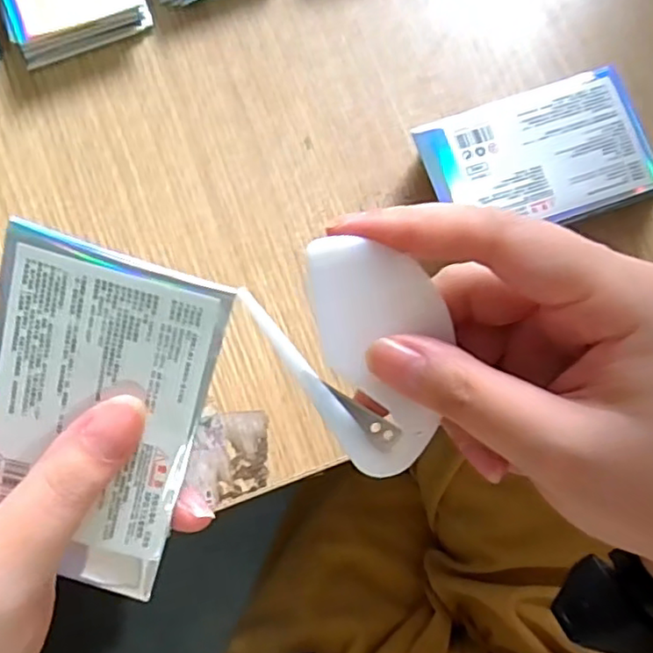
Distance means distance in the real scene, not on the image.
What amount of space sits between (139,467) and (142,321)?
41 millimetres

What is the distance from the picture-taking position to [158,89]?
0.309 meters

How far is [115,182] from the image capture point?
0.297 m

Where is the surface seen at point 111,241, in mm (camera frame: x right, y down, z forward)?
(-98, -38, 288)

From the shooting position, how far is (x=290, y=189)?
0.295 m

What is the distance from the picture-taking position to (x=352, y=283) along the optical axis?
16.7 centimetres

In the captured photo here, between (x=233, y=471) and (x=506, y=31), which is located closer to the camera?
(x=233, y=471)

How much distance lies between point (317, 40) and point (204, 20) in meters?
0.056

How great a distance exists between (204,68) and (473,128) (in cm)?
13.4

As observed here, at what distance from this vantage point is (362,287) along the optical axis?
168 mm

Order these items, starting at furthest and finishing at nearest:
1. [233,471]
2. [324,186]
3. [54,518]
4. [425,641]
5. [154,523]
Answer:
[425,641] → [324,186] → [233,471] → [154,523] → [54,518]

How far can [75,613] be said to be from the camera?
3.029ft

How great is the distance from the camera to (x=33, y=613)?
6.22 inches

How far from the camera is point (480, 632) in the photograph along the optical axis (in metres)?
0.389

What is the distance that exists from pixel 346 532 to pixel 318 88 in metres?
0.280

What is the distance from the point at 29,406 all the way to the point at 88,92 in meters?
0.198

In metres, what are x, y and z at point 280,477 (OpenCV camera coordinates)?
(-0.020, 0.065, 0.264)

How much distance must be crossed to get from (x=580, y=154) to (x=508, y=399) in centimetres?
16.3

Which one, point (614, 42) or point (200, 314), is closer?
point (200, 314)

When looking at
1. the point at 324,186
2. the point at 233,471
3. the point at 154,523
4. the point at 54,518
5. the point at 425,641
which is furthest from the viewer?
the point at 425,641

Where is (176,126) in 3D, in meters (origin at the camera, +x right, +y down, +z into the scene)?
(-0.071, -0.094, 0.303)

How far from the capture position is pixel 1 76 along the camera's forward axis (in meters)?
0.311

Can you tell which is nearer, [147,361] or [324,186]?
[147,361]
